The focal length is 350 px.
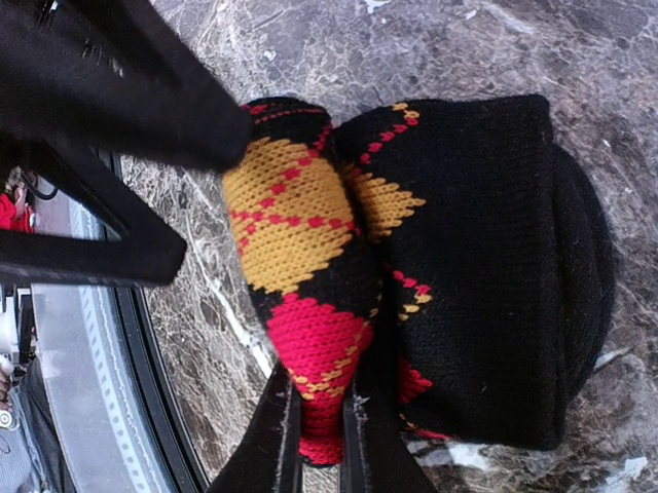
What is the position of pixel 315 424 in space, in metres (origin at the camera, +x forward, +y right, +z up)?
(0.065, -0.001, -0.036)

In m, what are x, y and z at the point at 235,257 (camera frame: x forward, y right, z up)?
(0.133, -0.032, -0.004)

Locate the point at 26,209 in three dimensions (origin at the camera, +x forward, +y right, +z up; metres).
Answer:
(0.489, -0.535, 0.071)

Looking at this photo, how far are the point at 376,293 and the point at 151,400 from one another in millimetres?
176

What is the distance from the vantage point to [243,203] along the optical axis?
0.07 meters

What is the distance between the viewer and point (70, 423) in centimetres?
33.9

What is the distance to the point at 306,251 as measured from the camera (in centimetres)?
6.7

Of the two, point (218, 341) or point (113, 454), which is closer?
point (218, 341)

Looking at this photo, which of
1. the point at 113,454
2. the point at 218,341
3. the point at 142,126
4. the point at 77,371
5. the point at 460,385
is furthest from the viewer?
the point at 77,371

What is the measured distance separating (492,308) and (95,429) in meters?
0.35

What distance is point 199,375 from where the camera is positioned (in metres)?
0.15

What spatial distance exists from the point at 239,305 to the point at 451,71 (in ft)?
0.35

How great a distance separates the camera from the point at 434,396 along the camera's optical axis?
2.69 inches

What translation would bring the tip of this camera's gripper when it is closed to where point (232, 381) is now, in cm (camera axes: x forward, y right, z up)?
(5.3, -3.6, -2.5)

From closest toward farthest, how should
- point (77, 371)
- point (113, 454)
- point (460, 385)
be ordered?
point (460, 385) < point (113, 454) < point (77, 371)

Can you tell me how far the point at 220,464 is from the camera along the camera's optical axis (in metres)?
0.14

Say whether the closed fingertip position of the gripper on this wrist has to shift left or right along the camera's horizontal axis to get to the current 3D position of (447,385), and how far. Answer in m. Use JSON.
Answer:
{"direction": "right", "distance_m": 0.026}

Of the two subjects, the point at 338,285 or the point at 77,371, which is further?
the point at 77,371

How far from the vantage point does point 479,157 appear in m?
0.06

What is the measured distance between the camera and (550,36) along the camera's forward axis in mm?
65

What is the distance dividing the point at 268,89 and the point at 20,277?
105 mm

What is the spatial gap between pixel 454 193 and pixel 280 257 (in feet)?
0.12

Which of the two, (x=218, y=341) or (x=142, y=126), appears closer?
(x=142, y=126)

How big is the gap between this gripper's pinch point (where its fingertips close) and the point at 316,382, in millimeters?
16

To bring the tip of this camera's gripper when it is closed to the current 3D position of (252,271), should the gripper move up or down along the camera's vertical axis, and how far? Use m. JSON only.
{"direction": "up", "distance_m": 0.025}

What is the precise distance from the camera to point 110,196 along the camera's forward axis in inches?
3.03
